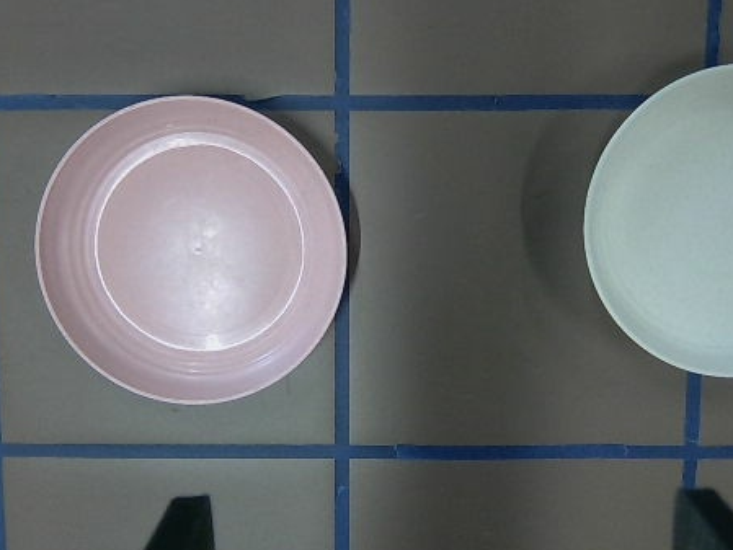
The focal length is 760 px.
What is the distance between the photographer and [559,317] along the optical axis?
520 millimetres

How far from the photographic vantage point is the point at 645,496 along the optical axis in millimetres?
540

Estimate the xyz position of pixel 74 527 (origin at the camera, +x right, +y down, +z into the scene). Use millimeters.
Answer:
(-209, 181, 554)

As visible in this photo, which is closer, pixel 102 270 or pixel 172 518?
pixel 172 518

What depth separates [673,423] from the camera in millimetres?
531

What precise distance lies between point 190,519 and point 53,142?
0.433m

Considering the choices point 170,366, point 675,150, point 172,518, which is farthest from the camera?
point 170,366

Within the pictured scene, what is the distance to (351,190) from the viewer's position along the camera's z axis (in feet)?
1.675

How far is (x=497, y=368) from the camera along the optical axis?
52.7 cm

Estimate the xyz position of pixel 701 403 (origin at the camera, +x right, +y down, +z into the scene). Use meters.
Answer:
(0.233, 0.090, 0.528)

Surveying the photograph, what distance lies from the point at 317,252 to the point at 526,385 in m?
0.172

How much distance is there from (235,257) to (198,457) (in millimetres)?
146

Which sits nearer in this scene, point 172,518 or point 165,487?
point 172,518

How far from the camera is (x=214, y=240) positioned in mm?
516

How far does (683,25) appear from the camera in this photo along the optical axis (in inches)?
19.18

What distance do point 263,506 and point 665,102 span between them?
386 millimetres

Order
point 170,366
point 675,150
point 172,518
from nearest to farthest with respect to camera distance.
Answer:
point 172,518, point 675,150, point 170,366

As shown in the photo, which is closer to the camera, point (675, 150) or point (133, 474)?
point (675, 150)

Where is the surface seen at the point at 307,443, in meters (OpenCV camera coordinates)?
(-0.041, 0.118, 0.540)

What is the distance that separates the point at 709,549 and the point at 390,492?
0.426m

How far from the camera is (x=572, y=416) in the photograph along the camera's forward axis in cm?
53.1

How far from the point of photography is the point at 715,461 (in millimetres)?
535

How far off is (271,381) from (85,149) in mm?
198
